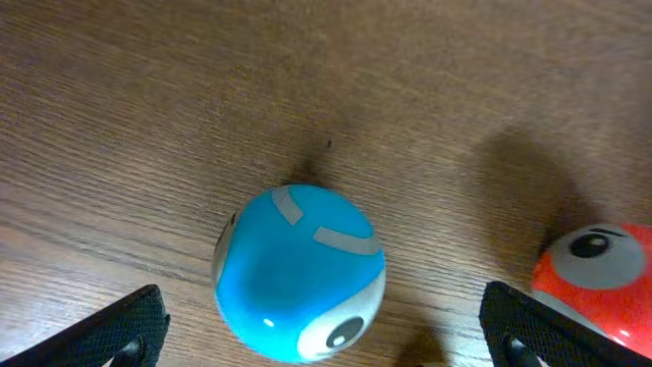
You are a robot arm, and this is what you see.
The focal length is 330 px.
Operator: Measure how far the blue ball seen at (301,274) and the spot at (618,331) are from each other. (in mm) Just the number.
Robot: 106
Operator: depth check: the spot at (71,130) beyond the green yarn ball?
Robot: no green yarn ball visible
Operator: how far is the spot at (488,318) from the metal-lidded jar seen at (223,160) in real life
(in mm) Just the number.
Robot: metal-lidded jar not found
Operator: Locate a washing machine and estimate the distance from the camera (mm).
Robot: not in view
